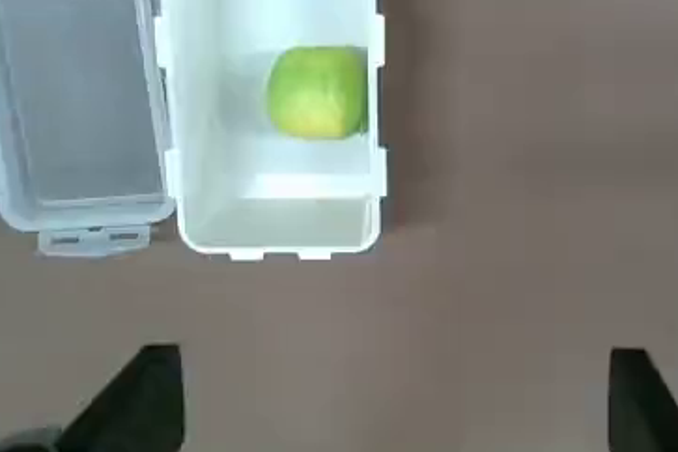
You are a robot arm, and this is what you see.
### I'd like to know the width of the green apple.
around 2.9 inches

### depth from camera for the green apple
around 21.0 inches

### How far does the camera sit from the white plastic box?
around 22.9 inches

